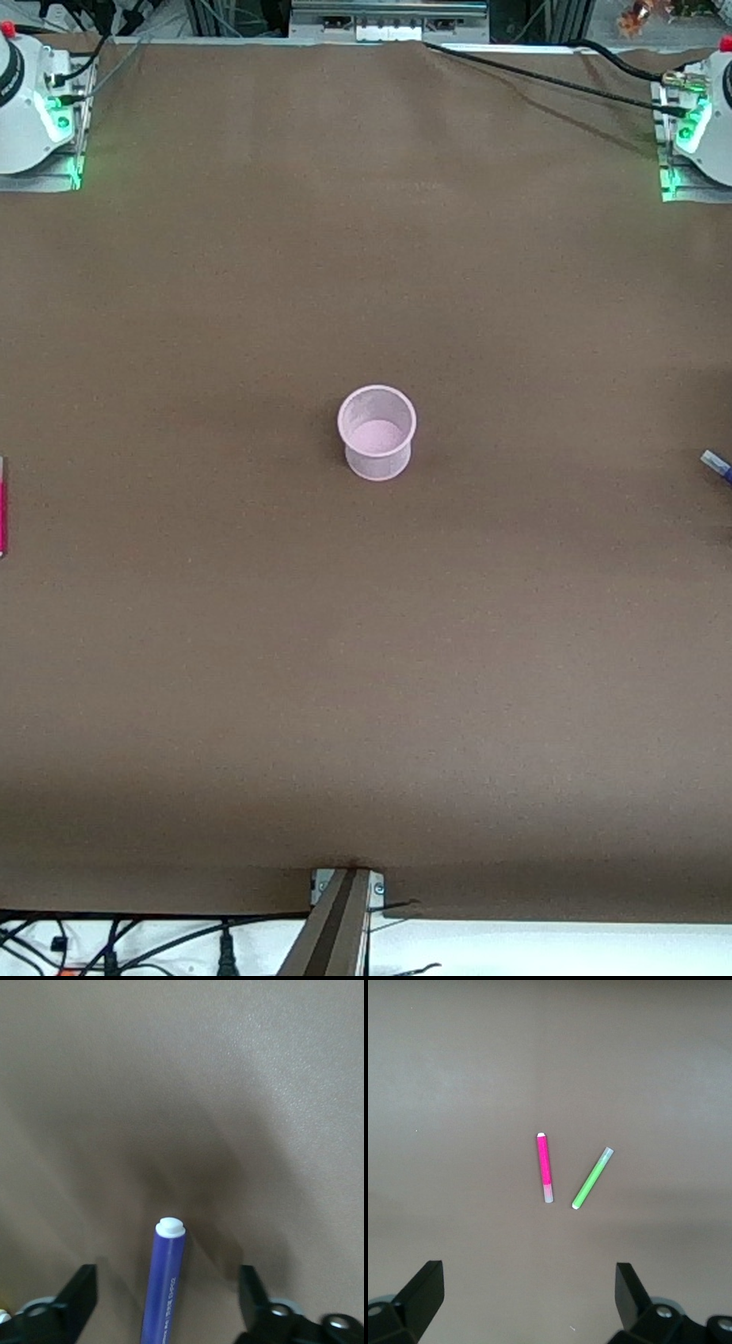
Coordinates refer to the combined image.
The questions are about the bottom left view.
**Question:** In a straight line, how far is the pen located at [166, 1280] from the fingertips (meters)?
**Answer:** The fingertips are 0.016 m from the pen located at [166, 1280].

